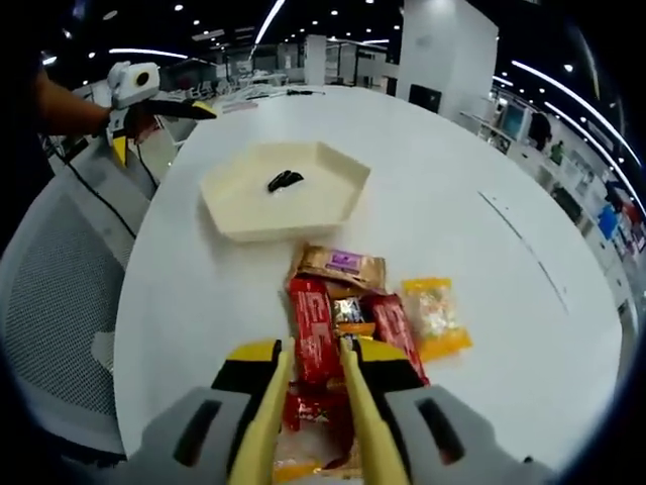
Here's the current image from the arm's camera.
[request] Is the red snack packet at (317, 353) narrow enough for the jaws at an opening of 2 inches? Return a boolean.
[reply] True
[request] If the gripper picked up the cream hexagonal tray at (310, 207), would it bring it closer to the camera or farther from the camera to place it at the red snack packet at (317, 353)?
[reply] Closer.
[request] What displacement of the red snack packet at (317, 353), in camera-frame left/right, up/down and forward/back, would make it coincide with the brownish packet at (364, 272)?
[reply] Right: 1.5 inches, up: 2.0 inches, forward: 1.7 inches.
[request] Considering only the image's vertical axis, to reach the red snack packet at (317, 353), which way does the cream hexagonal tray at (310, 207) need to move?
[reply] Down.
